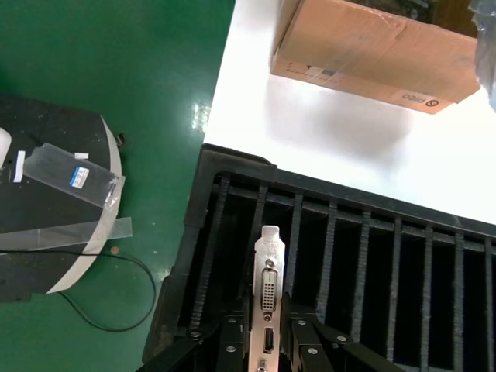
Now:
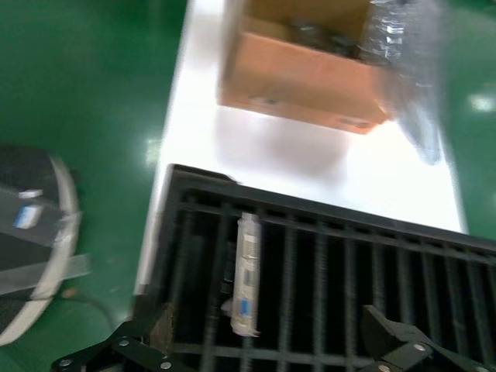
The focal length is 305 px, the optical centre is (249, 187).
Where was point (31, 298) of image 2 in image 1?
[83, 253]
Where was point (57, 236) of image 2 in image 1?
[107, 197]
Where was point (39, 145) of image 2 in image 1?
[93, 107]
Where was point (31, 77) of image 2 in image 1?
[87, 40]
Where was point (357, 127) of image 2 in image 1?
[426, 105]
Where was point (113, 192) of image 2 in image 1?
[159, 157]
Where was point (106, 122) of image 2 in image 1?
[155, 86]
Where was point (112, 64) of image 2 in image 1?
[163, 27]
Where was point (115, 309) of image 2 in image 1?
[156, 269]
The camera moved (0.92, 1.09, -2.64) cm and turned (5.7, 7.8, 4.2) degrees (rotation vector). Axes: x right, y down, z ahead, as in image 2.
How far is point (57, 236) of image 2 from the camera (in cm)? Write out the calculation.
In image 1: (107, 197)
Lens distortion: small
Without the rotation = (107, 197) rotated by (-5.7, -7.8, -4.2) degrees = (53, 243)
Disparity in y = 243 - 236 = 7 px, too small to triangulate
Estimated depth ≈ 79.0 cm
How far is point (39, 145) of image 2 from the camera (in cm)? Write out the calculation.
In image 1: (93, 107)
Lens distortion: small
Without the rotation = (93, 107) rotated by (-5.7, -7.8, -4.2) degrees = (35, 147)
Disparity in x = 35 - 39 = -4 px, too small to triangulate
Estimated depth ≈ 107.7 cm
